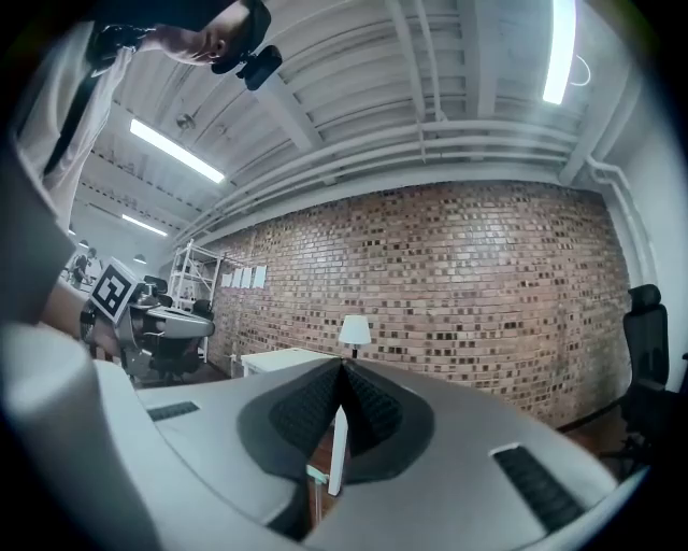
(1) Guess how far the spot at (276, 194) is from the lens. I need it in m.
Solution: Approx. 1.813 m.
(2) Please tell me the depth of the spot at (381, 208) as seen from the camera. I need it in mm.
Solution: Approx. 1456 mm.
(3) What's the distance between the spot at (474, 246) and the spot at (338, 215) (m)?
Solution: Approx. 1.285 m.
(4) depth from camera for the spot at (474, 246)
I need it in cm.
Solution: Approx. 103.7 cm.
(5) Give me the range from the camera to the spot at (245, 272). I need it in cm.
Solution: Approx. 201.9 cm.
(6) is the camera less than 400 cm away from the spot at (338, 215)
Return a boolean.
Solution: True
